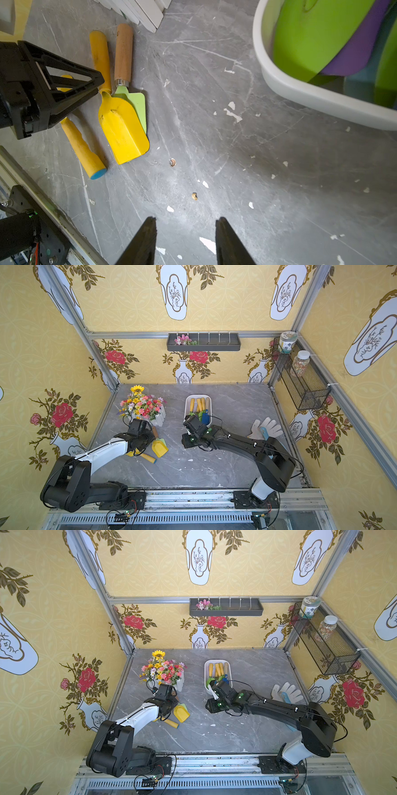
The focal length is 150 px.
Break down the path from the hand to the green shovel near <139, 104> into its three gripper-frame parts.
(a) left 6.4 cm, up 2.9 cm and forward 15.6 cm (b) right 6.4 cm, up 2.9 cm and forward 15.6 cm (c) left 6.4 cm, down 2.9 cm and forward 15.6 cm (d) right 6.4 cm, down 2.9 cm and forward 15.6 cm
(a) left 6.4 cm, up 2.9 cm and forward 15.6 cm
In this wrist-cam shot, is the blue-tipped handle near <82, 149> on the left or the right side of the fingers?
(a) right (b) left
(b) left
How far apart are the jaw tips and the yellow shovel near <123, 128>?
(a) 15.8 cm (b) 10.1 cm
(a) 15.8 cm
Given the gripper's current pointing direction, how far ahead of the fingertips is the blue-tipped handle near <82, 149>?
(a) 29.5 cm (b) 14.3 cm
(b) 14.3 cm
